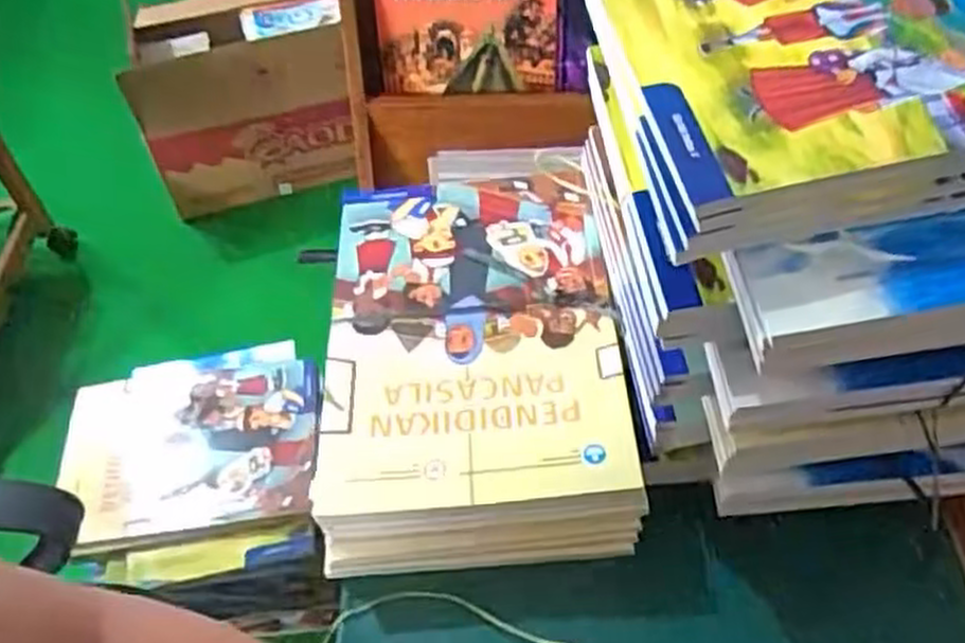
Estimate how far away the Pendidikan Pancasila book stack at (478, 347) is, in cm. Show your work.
Opposite edges: (473, 183), (473, 569)
Physical size ≈ 29.3 cm
Apparent size = 569 - 183 = 386 px
Focal length ≈ 840 px
Depth = focal length × physical size / apparent size = 840 × 29.3 / 386 = 63.8 cm
